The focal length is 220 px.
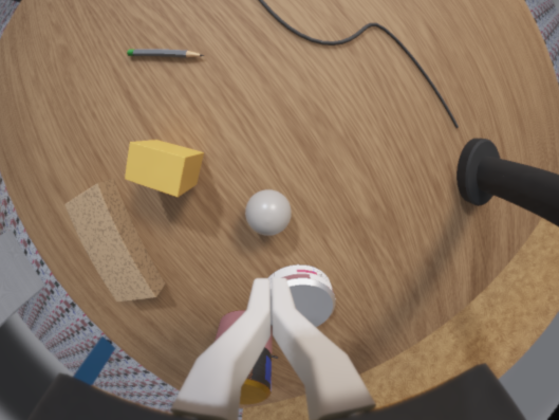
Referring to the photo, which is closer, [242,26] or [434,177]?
[242,26]

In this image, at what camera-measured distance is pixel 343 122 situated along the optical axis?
0.202 meters

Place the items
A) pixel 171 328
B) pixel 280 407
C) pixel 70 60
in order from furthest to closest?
pixel 280 407
pixel 171 328
pixel 70 60

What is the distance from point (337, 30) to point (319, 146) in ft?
0.422

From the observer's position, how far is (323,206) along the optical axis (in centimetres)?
23.0

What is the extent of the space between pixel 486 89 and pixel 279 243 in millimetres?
362

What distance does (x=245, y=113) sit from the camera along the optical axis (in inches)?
7.79

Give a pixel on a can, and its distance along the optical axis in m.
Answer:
[308, 292], 0.223 m

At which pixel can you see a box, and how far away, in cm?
[114,243], 20.6 cm

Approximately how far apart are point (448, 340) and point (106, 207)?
26.91 inches

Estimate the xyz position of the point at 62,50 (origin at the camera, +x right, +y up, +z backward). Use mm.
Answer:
(-311, 227, -146)

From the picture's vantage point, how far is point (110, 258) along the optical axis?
8.37 inches

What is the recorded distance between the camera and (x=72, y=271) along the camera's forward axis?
10.25 inches

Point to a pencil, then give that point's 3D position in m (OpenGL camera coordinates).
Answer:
(162,53), at (-0.118, 0.159, -0.165)

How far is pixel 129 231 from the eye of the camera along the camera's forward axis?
22.1cm

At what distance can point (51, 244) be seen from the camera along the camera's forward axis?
0.801 feet

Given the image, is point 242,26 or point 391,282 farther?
point 391,282

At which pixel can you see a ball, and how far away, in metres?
(267, 213), 0.186 metres

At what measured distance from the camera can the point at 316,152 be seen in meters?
0.212

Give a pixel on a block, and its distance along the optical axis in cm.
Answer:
(163, 166), 16.3 cm

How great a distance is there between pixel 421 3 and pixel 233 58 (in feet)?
0.827

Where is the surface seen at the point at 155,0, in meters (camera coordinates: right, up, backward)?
(-0.140, 0.242, -0.145)
